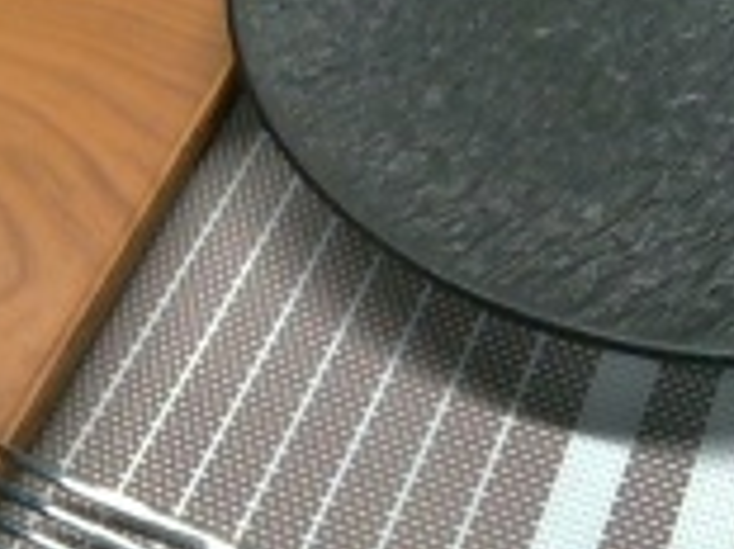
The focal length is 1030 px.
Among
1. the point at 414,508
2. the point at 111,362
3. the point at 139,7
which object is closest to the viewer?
the point at 414,508

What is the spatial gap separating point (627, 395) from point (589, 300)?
0.081 ft

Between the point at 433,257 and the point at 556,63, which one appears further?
the point at 556,63

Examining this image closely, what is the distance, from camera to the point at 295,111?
211 mm

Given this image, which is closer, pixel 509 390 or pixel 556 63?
pixel 509 390

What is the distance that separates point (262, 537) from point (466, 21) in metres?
0.120

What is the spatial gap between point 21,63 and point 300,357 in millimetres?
108

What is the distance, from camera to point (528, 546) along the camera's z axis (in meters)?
0.181

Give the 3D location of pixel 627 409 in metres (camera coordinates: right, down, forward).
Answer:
(0.050, 0.026, 0.194)

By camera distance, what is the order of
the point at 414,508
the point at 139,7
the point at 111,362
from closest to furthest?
the point at 414,508 < the point at 111,362 < the point at 139,7

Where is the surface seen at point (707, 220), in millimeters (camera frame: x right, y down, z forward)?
(65, -10, 197)

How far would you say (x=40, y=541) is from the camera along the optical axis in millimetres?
187

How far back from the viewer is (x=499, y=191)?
0.202 metres

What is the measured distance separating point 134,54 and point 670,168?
0.422ft

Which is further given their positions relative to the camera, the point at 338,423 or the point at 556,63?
the point at 556,63

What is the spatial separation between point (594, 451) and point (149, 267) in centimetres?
10.0

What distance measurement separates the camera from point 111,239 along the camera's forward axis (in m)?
0.223

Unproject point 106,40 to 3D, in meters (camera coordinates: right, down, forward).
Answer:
(-0.063, -0.057, 0.256)

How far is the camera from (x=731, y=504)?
0.599ft

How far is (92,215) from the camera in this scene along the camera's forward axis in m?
0.227

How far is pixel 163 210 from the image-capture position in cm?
22.3

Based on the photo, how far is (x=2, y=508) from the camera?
0.629ft
